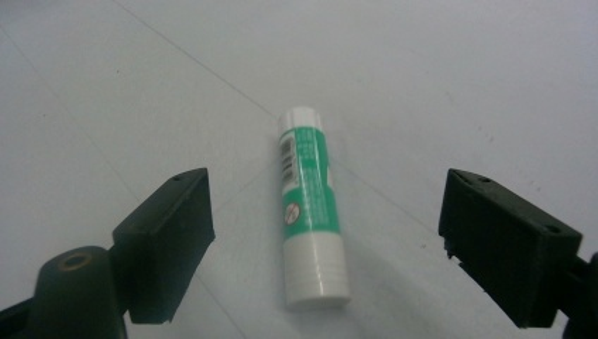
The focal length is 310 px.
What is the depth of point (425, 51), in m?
0.219
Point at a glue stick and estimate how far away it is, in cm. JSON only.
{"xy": [316, 284], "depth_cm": 11.5}
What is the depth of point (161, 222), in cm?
6.9
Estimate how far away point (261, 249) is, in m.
0.150
